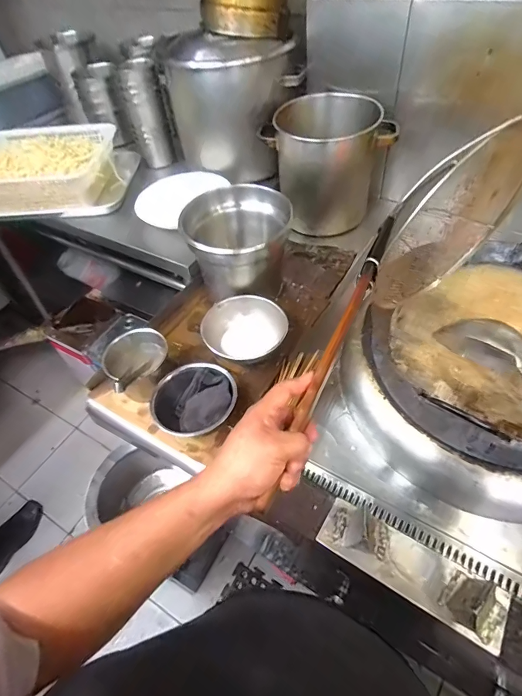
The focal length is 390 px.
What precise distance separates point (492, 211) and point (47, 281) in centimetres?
163.2

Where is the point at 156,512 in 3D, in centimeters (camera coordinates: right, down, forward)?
(-9.4, 14.8, 35.0)

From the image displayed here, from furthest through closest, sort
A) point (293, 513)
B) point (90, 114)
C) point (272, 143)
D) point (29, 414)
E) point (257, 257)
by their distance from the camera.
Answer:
1. point (29, 414)
2. point (90, 114)
3. point (272, 143)
4. point (257, 257)
5. point (293, 513)

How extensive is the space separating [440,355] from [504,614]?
1.156ft

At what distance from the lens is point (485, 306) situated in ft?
2.30

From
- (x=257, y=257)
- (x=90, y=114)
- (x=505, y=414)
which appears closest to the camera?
(x=505, y=414)

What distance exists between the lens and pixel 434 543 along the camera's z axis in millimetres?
622

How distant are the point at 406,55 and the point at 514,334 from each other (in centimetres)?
73.2

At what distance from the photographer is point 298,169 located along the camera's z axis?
95.8cm

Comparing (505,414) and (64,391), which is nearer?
(505,414)

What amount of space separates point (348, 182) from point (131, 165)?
0.76 metres

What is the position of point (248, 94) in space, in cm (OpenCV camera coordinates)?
(-3.0, -63.8, 98.1)

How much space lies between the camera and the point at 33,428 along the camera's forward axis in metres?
1.68

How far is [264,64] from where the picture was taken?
95.8 centimetres

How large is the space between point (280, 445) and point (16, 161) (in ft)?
3.93

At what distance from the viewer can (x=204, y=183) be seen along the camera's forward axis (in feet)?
3.88

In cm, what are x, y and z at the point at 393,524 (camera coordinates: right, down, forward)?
(22.0, 29.3, 64.6)

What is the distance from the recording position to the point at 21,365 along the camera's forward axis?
159.6 cm

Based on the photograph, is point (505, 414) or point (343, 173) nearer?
point (505, 414)

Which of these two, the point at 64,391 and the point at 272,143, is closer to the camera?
the point at 272,143

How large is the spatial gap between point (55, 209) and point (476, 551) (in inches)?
47.69

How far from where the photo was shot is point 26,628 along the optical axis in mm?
303

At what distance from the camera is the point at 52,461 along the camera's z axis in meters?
1.53
